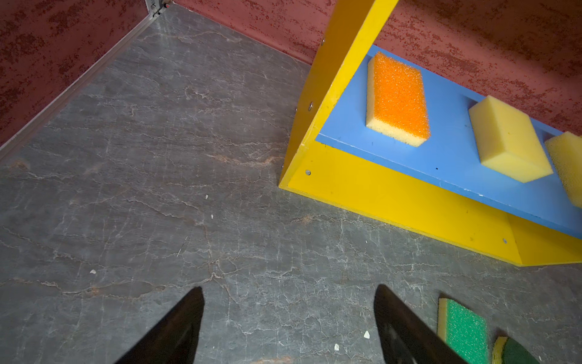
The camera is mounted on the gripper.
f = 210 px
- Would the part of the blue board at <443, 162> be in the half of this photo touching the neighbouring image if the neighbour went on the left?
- no
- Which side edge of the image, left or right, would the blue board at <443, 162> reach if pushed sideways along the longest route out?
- left
